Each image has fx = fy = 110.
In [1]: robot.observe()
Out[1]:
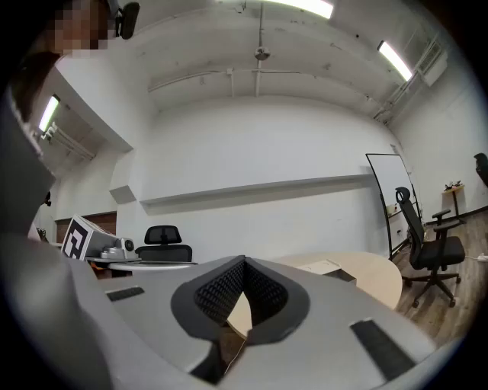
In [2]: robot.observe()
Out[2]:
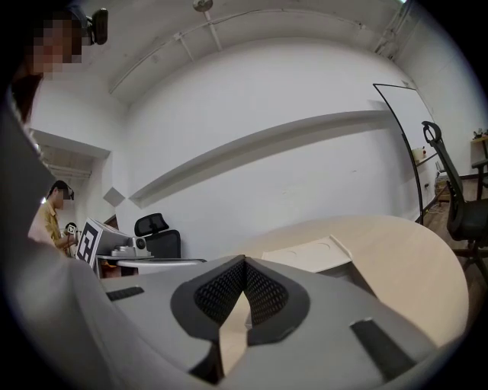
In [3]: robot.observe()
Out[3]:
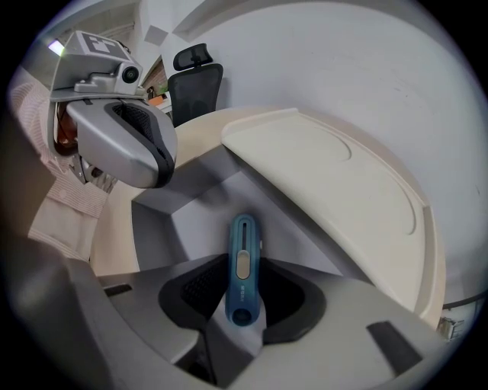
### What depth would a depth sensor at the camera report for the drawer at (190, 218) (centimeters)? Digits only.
13.1

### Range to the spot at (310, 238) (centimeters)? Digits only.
11.1

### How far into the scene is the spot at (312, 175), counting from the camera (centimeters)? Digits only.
8.6

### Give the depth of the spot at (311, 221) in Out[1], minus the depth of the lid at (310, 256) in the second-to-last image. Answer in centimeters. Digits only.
83.8

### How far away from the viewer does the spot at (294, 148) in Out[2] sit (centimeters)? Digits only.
85.2

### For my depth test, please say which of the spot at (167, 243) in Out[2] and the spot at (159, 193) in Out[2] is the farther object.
spot at (159, 193) in Out[2]

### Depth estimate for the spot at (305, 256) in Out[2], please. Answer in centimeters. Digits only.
27.8

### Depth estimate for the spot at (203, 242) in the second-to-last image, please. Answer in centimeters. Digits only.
97.3

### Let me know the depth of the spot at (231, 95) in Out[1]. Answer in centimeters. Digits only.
147.1

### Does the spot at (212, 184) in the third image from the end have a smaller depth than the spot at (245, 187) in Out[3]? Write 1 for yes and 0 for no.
0

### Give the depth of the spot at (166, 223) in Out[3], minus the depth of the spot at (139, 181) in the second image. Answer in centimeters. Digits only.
-80.8

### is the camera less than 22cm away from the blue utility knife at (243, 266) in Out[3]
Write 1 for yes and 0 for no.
1

